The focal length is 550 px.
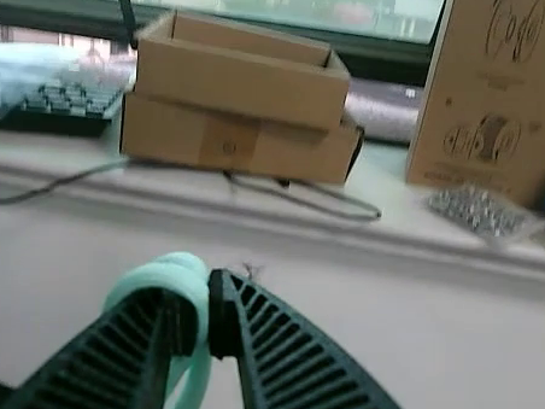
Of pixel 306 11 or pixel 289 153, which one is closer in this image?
pixel 289 153

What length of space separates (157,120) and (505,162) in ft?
1.089

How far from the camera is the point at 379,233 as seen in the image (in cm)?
47.7

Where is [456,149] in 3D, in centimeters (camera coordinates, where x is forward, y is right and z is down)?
(54.2, 17.6, -5.4)

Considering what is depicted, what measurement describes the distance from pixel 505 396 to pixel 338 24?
1.838ft

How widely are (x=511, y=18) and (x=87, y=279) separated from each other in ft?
1.485

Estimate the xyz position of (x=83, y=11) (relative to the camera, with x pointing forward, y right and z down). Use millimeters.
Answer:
(786, -279, -286)

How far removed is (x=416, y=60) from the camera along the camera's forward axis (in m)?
0.776

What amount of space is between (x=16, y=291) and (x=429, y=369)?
0.406 meters

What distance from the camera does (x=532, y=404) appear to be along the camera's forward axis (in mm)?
524

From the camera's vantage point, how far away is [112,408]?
89 mm

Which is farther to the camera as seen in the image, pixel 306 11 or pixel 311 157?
pixel 306 11

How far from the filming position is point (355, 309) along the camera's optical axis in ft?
1.676

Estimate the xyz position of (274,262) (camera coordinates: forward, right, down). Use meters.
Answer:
(0.500, 0.002, 0.053)

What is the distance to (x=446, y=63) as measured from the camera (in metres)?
0.513

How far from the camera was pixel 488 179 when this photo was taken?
55.2 centimetres

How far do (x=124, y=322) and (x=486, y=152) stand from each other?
494 millimetres

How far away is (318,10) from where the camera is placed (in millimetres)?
832

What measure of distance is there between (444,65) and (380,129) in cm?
18.4

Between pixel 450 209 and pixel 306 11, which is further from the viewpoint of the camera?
pixel 306 11

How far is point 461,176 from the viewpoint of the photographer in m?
0.554
